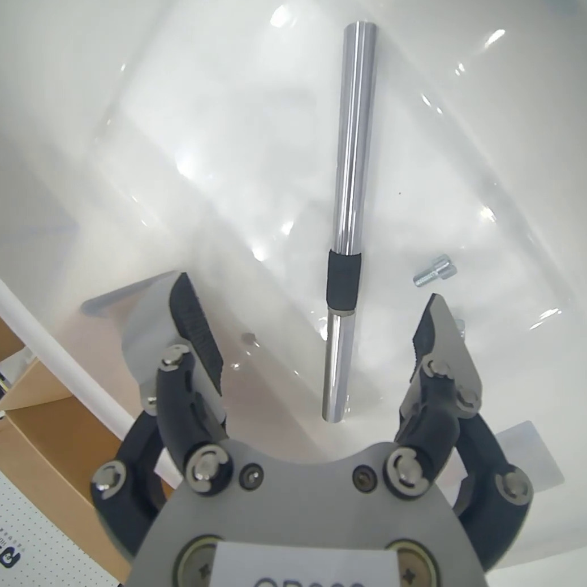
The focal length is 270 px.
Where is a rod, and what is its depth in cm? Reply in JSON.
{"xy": [360, 36], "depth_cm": 11.7}
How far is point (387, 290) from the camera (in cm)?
16.4
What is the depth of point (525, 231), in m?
0.134
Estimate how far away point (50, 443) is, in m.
0.237
